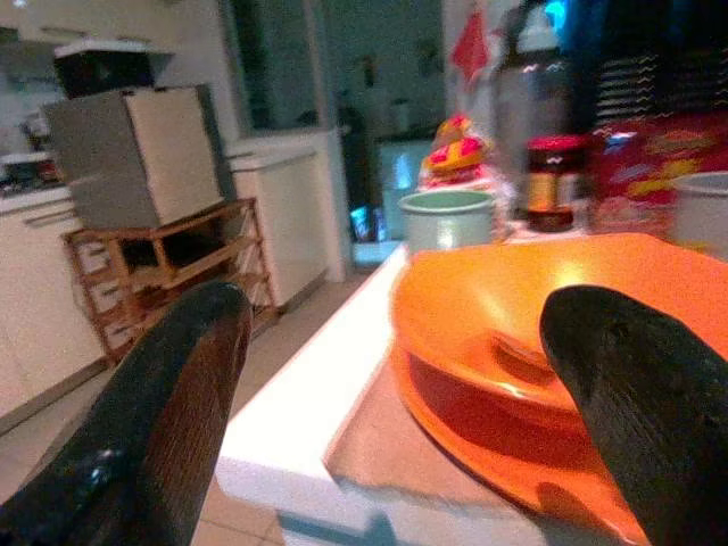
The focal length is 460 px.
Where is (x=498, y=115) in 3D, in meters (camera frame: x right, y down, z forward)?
(0.171, -0.192, 0.576)

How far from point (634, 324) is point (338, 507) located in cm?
18.4

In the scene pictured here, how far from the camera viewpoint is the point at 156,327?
76 mm

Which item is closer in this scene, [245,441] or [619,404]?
[619,404]

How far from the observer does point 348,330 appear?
1.177 ft

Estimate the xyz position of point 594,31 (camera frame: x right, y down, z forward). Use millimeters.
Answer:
(289, -295, 570)

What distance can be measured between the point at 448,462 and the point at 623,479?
0.479 ft

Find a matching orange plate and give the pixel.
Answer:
(502,439)

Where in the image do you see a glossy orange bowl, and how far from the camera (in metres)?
[478,298], 0.292 metres

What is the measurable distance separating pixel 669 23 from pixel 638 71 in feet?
0.18

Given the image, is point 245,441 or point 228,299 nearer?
point 228,299

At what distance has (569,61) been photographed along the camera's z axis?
0.56m

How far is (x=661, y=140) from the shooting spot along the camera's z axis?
424 millimetres

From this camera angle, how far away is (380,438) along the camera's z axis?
23.4 cm

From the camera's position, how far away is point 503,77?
1.840 ft

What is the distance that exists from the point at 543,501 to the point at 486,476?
2.3 centimetres

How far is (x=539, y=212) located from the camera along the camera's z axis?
53.2 cm

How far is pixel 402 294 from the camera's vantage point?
0.865ft

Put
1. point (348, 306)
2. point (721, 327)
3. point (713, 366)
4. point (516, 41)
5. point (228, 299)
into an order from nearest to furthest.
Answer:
1. point (713, 366)
2. point (228, 299)
3. point (721, 327)
4. point (348, 306)
5. point (516, 41)
